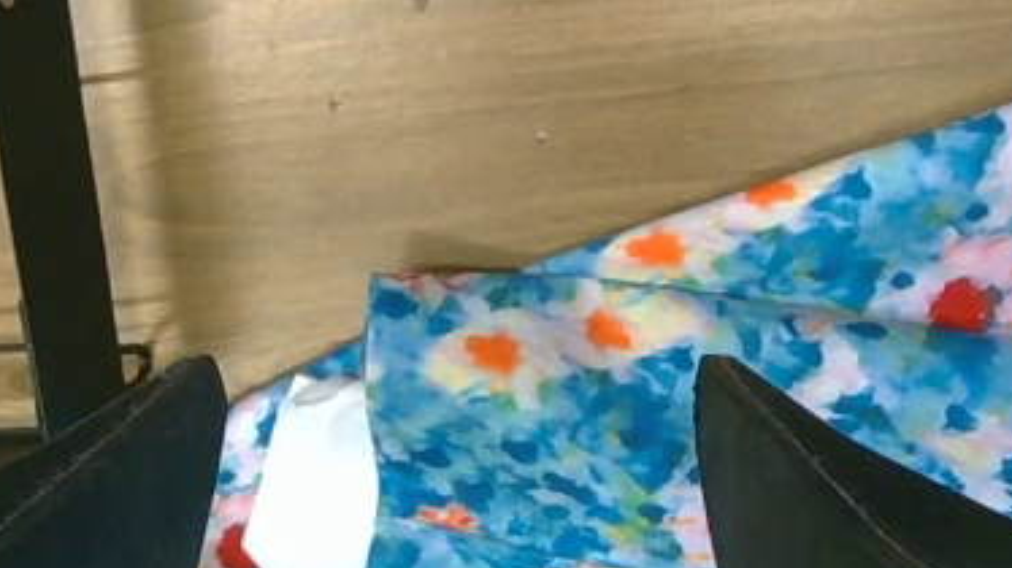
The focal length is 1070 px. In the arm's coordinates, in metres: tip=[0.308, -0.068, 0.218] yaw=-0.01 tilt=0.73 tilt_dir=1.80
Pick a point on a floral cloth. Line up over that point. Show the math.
Floral cloth: pixel (637, 442)
Spot straight below the gripper: (609, 199)
Offset right in the image ≈ 0.012 m
Offset up in the image ≈ -0.074 m
Image right, in the arm's axes = (cos(yaw), sin(yaw)) = (cos(-0.01), sin(-0.01)) = (1.000, -0.010)
Image up, in the arm's axes = (-sin(yaw), cos(yaw)) = (0.010, 1.000)
Move = offset right × image right + offset up × image up = 0.012 × (1.000, -0.010) + (-0.074) × (0.010, 1.000) = (0.011, -0.074) m
New position = tip + move = (0.308, -0.068) + (0.011, -0.074) = (0.319, -0.142) m
Length of the move = √(0.011² + (-0.074)²) = 0.075 m
Already lined up (within 0.02 m)? 0.075 ≥ 0.02, so no
